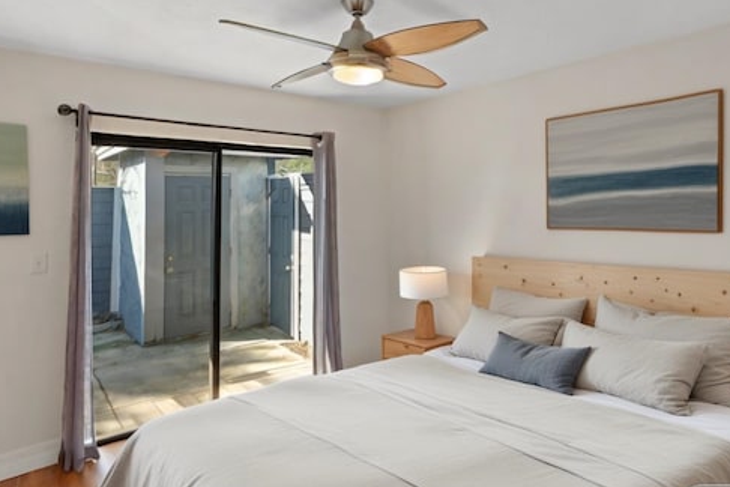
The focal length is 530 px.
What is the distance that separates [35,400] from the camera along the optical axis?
3.27 metres

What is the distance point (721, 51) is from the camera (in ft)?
8.75

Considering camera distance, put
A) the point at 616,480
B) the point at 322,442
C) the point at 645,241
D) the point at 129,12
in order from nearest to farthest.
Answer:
1. the point at 616,480
2. the point at 322,442
3. the point at 129,12
4. the point at 645,241

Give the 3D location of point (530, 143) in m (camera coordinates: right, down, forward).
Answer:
(1.17, -0.70, 3.62)

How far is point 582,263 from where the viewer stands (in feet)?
11.0

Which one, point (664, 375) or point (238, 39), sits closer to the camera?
point (664, 375)

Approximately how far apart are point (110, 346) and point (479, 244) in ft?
8.96

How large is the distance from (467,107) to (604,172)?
1.24 meters

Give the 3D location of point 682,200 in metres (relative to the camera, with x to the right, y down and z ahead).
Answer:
(1.78, -0.24, 2.85)

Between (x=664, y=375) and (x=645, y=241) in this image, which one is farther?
(x=645, y=241)

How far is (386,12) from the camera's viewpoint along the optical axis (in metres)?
2.49

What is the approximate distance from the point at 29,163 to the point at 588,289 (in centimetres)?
345

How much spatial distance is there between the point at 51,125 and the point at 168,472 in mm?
2248

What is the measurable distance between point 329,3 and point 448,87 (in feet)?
5.86

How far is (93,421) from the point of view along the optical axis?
343cm

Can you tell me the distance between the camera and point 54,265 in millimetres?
3291

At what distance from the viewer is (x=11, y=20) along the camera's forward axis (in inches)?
104

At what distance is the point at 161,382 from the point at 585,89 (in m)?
3.58

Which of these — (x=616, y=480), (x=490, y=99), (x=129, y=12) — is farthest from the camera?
(x=490, y=99)

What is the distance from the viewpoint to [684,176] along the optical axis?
2836 millimetres

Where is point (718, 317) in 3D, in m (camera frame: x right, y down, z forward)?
(1.85, 0.39, 2.69)

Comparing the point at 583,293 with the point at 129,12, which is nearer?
the point at 129,12

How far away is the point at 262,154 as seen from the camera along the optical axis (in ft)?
13.8
